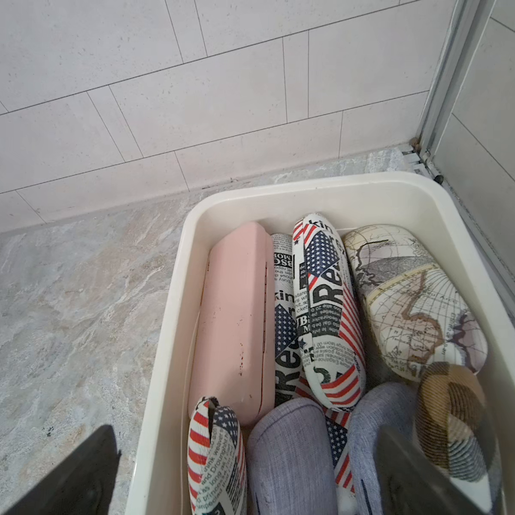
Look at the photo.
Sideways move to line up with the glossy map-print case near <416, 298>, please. 12.1 cm right
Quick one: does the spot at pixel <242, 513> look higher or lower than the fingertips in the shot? lower
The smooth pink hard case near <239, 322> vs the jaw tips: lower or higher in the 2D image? higher
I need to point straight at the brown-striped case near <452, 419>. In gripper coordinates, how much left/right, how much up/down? 9.9 cm right / 3.0 cm down
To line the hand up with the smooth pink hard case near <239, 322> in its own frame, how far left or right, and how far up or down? 0.3 cm left / 4.2 cm down
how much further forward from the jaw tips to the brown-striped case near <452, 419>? 3.1 cm
